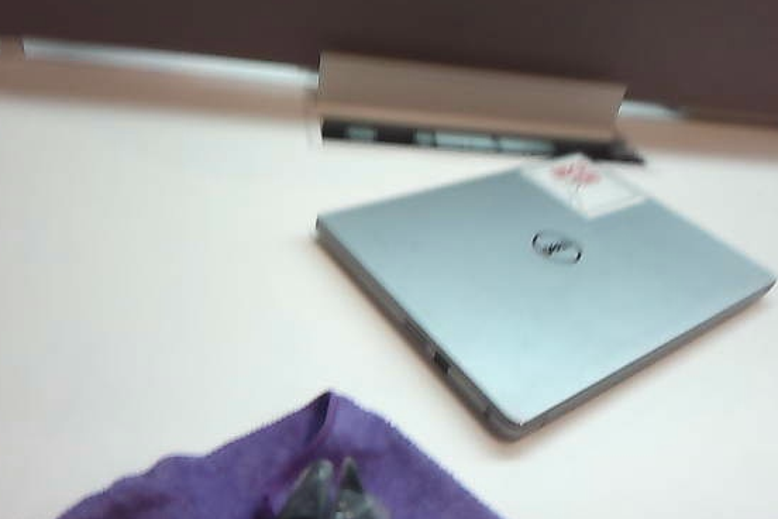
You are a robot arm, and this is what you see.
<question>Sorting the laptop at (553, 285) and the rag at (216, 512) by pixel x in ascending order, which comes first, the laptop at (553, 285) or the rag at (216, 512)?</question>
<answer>the rag</answer>
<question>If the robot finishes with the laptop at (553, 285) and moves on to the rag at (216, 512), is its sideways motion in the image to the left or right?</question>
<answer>left</answer>
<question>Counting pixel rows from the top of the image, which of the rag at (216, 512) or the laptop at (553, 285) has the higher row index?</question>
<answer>the rag</answer>
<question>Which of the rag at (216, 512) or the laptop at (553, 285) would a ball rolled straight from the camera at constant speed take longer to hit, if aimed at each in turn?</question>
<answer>the laptop</answer>
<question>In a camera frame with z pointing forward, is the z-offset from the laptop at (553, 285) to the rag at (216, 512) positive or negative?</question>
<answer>negative</answer>
